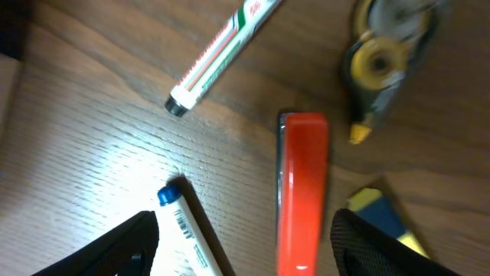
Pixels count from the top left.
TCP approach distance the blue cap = 2.1 inches
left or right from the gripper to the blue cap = Left
